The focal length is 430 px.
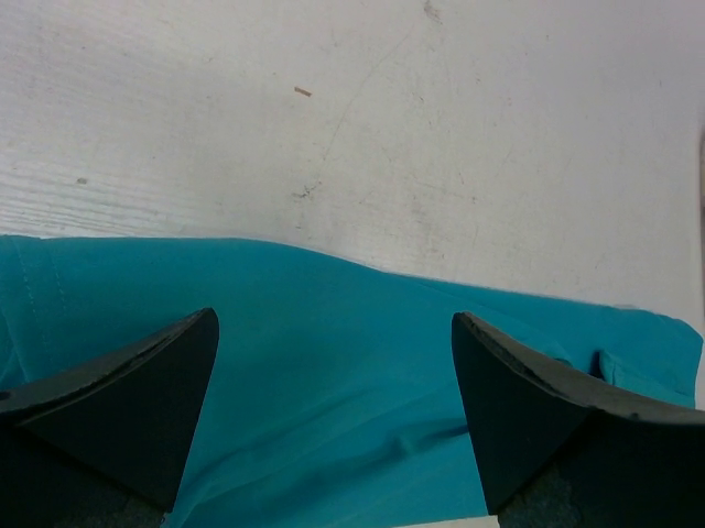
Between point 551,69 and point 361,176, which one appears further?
point 551,69

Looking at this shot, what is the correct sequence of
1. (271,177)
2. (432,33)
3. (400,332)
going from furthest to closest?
1. (432,33)
2. (400,332)
3. (271,177)

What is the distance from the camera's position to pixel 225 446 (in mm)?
197

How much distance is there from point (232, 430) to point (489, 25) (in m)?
0.338

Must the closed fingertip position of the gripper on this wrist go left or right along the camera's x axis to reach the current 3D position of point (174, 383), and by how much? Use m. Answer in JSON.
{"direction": "left", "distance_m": 0.041}

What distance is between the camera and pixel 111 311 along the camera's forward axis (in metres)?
0.156

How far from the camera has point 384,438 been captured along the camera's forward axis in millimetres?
246

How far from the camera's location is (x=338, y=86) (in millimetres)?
255

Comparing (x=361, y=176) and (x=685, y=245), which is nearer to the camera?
(x=361, y=176)

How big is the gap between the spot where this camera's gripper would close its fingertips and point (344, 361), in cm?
8.7

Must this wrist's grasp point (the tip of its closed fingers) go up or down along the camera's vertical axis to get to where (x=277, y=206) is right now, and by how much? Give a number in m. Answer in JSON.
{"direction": "up", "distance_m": 0.051}

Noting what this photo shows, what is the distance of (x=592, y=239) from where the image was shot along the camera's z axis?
1.324 feet

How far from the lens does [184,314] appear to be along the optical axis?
0.581 ft

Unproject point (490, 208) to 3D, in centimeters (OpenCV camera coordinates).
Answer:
(10.6, -4.6, 32.6)

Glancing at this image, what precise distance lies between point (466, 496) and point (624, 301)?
0.911 feet

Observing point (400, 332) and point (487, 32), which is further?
point (487, 32)

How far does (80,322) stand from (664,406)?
165 millimetres

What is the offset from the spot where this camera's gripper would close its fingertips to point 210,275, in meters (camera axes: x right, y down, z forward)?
(-0.054, -0.014, 0.035)

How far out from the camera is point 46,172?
176mm

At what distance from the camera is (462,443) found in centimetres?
26.0

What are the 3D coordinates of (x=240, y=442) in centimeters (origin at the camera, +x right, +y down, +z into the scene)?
(-5.1, 8.1, 20.1)

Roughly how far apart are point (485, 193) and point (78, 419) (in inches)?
11.85

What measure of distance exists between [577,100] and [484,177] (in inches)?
6.36

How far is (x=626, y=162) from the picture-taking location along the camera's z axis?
1.460ft

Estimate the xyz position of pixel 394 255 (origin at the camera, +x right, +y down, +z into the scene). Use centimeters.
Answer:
(2.8, -0.8, 27.4)

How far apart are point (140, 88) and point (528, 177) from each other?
11.33 inches

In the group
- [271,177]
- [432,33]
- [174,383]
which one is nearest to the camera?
[174,383]
